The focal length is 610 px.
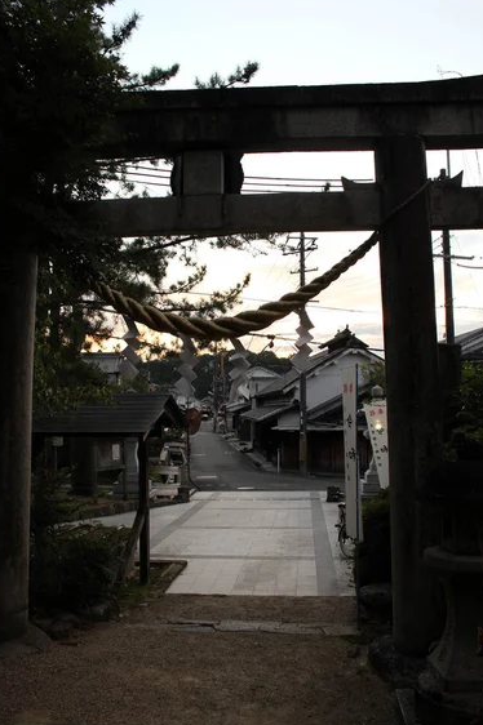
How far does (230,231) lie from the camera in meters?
6.11

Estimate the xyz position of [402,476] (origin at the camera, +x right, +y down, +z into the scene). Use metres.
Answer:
(1.46, 1.03, 5.58)

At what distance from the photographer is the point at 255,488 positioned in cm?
2771

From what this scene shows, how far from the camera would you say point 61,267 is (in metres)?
5.27

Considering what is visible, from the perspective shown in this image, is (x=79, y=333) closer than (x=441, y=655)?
No

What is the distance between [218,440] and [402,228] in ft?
214

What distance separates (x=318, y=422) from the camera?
34.5m

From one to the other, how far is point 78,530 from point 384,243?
260 inches

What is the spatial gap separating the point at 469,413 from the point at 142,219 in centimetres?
387

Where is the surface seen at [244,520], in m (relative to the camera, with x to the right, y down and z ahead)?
(0.09, 4.25, 16.58)

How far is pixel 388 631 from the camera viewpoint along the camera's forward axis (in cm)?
658

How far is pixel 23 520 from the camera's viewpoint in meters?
6.16

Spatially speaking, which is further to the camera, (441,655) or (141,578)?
(141,578)

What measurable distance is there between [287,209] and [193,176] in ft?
3.39

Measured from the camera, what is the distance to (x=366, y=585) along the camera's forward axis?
25.6 ft

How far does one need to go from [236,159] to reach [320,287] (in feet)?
6.33

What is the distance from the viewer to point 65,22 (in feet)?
15.9

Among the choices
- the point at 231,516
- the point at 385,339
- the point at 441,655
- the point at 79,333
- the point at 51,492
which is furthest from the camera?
the point at 231,516

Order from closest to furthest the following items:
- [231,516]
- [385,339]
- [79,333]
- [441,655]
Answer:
1. [441,655]
2. [385,339]
3. [79,333]
4. [231,516]

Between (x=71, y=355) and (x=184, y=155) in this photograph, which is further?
(x=71, y=355)

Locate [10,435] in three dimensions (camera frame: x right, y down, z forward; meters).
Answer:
(-2.27, 0.72, 6.06)

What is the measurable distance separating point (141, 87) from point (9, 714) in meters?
7.60

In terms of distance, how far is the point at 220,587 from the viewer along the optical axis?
9.51 meters
